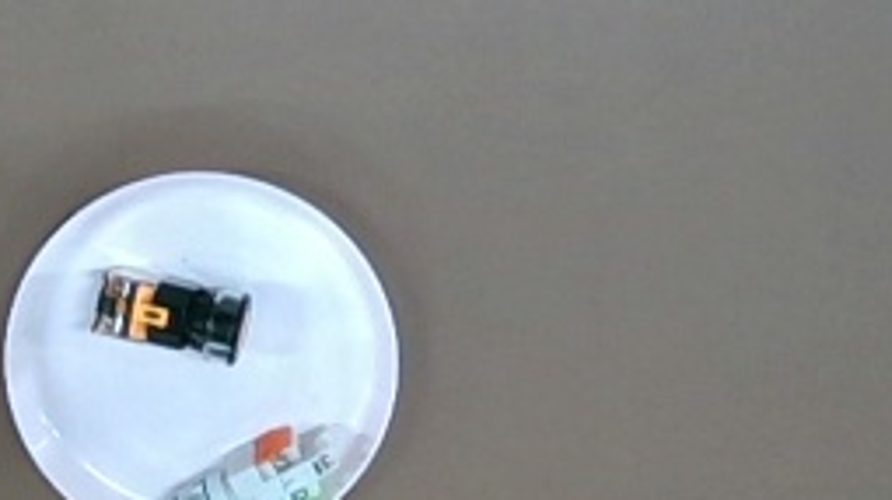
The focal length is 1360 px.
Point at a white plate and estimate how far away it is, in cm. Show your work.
Pixel: (120, 417)
Edge pixels: (67, 497), (336, 227)
Size in the image = sqrt((336 - 67)**2 + (497 - 227)**2) = 381 px
Actual size ~ 18.3 cm
Distance from the camera = focal length * actual size / size in the image = 1360 * 18.3 / 381 = 65.3 cm
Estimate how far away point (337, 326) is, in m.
0.64
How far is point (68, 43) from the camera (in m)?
0.62
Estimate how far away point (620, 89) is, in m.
0.62
